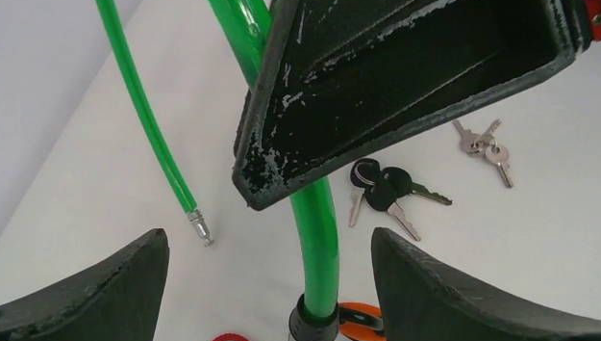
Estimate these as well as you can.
foreground pick, the point at <334, 327> vs the point at <293, 238>: point at <334, 327>
foreground pick, the point at <155, 67> vs the point at <480, 229>: point at <480, 229>
foreground pick, the point at <197, 171> vs the point at <1, 110>: point at <197, 171>
the point at <295, 288> z distance from camera (m): 0.30
